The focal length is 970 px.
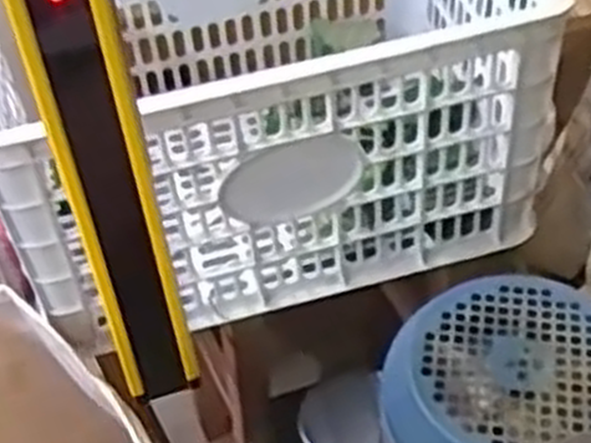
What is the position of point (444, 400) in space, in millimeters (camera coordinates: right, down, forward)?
(102, 122, 671)

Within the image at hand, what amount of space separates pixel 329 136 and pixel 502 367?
0.755 feet

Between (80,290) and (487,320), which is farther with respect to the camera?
(80,290)

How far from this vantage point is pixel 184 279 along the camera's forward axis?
886 millimetres

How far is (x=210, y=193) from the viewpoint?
2.630 ft

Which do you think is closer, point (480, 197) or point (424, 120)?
point (424, 120)

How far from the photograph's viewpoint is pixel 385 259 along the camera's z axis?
0.94 m

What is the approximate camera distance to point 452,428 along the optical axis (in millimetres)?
652

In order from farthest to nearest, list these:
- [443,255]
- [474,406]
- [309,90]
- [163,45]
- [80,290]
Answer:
1. [163,45]
2. [443,255]
3. [80,290]
4. [309,90]
5. [474,406]

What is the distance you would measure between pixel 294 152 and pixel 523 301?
216 millimetres

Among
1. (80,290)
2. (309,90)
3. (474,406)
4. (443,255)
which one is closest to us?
(474,406)

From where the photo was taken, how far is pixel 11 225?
0.77 m

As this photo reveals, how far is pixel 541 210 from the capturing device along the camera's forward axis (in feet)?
3.57

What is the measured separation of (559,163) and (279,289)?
35.9 cm

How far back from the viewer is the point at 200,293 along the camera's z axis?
903mm

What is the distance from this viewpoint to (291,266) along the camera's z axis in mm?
925

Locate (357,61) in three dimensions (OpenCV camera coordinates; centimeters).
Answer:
(4.7, -12.1, 72.4)

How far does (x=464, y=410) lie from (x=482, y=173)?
0.28m

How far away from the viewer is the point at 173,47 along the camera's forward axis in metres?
1.08

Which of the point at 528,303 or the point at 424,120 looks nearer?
the point at 528,303

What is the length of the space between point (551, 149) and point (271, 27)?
0.34 meters

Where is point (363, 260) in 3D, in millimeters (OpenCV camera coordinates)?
(66, 38, 938)

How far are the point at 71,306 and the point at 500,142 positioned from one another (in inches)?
15.97
